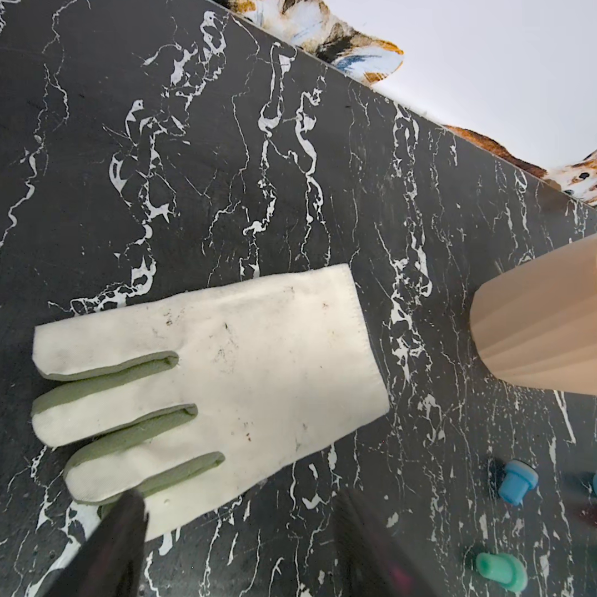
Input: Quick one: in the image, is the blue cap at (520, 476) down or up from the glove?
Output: down
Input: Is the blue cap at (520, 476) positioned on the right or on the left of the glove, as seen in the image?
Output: right
